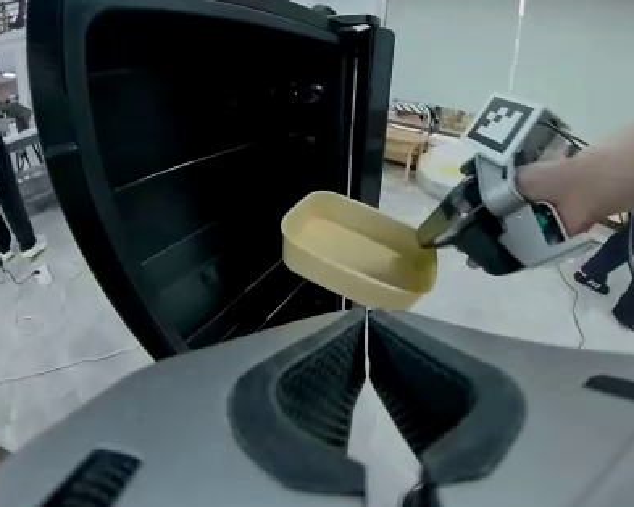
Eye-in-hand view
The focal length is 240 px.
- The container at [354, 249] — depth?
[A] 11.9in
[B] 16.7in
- A
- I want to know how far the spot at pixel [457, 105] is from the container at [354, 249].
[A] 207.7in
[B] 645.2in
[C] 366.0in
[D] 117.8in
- D
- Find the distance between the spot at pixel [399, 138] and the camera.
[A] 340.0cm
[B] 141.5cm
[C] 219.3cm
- C
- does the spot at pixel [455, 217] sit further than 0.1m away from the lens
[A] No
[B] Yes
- B
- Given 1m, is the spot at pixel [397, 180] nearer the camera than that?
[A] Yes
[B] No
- B
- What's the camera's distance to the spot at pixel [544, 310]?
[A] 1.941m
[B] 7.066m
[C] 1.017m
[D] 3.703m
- C
